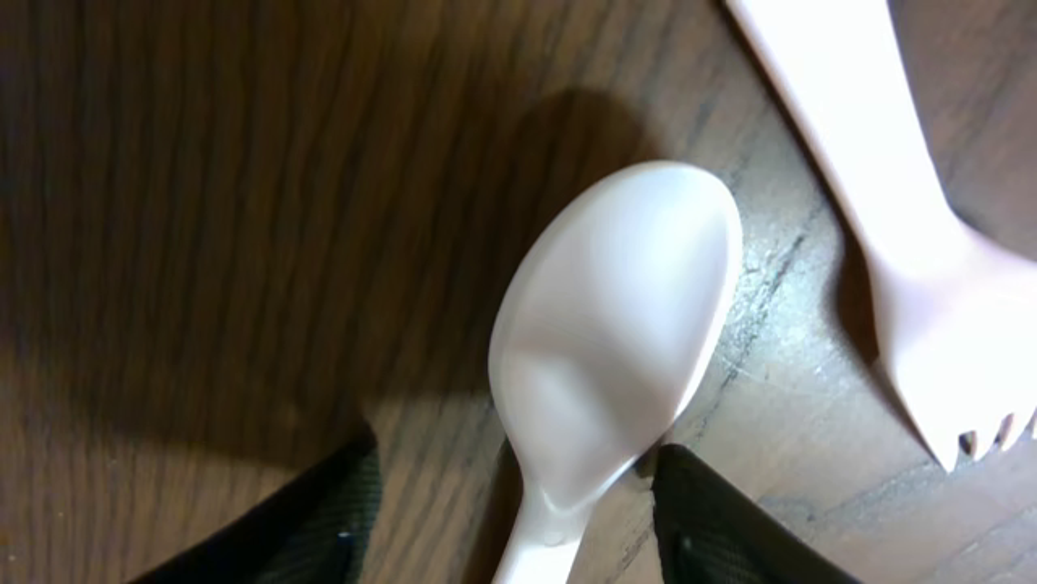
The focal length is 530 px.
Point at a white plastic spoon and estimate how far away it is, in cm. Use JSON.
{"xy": [618, 299], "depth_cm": 7.3}
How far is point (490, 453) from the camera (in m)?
0.10
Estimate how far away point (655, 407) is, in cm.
8.1
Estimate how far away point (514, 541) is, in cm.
10.4
